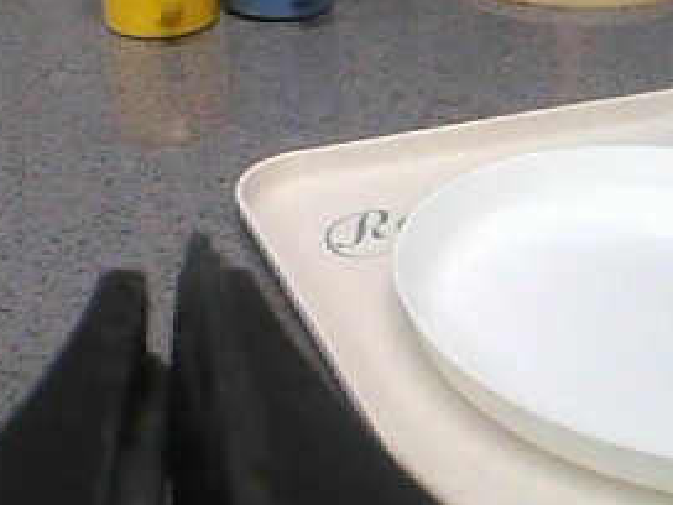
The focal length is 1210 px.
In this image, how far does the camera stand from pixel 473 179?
0.480 metres

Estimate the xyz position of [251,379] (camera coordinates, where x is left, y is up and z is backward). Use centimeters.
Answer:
(0.7, -1.0, -9.7)

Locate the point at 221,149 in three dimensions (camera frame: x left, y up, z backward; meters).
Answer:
(0.052, 0.046, -0.551)

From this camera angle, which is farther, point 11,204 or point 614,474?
point 11,204

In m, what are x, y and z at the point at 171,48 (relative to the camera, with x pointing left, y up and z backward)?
(0.090, 0.112, -0.660)

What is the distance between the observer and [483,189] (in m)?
0.480

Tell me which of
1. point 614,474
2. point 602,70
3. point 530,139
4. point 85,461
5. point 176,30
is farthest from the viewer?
point 176,30

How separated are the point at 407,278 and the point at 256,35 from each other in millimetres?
292

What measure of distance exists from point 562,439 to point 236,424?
0.285m

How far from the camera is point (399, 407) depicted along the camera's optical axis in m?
0.392

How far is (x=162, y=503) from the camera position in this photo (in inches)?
3.61

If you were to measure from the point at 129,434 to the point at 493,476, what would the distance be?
0.284m

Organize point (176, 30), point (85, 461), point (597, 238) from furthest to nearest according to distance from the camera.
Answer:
point (176, 30)
point (597, 238)
point (85, 461)

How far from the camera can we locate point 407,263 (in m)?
0.433

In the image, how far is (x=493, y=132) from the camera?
546 mm

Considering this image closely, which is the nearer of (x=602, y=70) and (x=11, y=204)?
(x=11, y=204)

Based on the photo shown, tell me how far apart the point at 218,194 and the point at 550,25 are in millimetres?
259

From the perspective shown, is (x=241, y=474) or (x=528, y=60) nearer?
(x=241, y=474)

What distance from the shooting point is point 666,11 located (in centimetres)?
69.8

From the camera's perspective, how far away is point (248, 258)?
46.8 cm

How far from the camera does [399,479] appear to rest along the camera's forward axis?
8.4 cm

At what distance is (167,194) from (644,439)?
8.74 inches

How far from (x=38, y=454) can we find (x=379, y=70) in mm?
557
